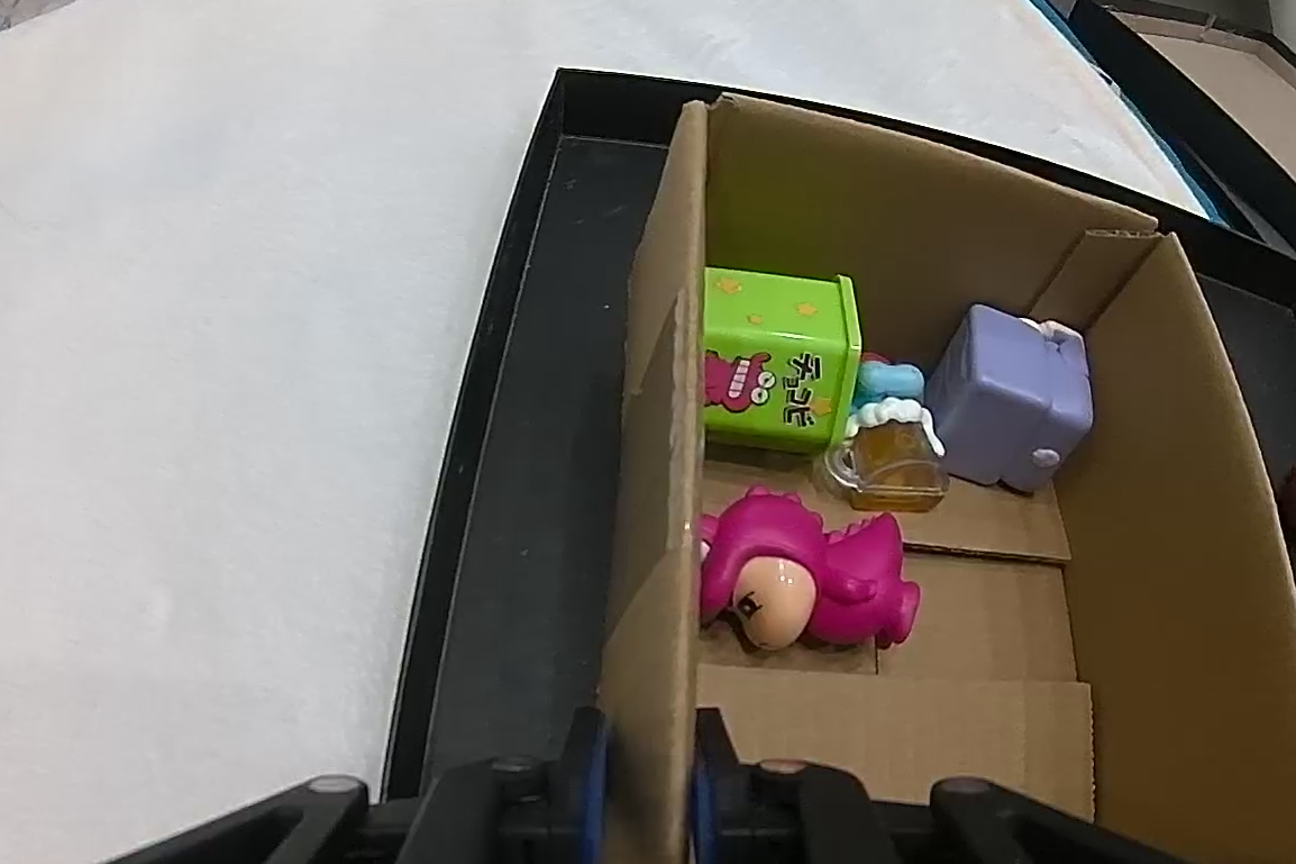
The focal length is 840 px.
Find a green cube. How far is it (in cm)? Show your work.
Pixel: (772, 361)
Edges: (772, 451), (784, 275)
Size in the image = sqrt((784 - 772)**2 + (451 - 275)**2) = 176 px
Actual size ~ 4.9 cm
Depth = focal length * actual size / size in the image = 840 * 4.9 / 176 = 23.4 cm
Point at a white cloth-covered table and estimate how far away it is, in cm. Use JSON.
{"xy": [156, 287], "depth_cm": 27.0}
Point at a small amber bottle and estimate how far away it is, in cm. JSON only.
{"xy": [899, 462], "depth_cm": 24.1}
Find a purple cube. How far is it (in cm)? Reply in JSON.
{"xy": [1010, 398], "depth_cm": 23.0}
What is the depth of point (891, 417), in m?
0.243
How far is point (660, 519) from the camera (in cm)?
14.9
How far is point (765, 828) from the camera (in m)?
0.096
